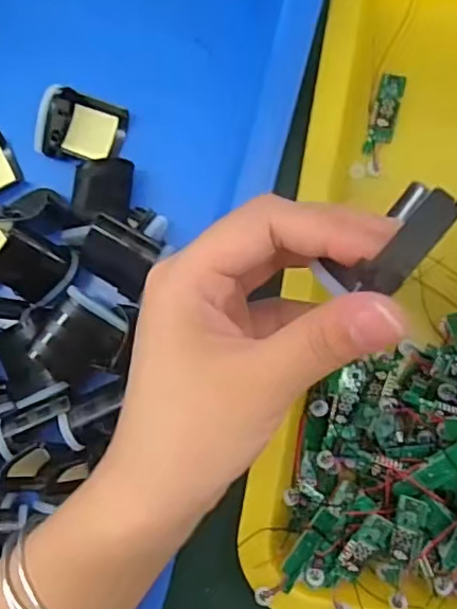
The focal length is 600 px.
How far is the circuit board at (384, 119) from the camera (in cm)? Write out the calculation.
Opposite edges: (393, 73), (372, 153)
Physical span ≈ 4.2 cm
Apparent span = sqrt((393 - 372)^2 + (153 - 73)^2) = 83 px
Depth = focal length * physical span / apparent span = 600 * 4.2 / 83 = 30.4 cm
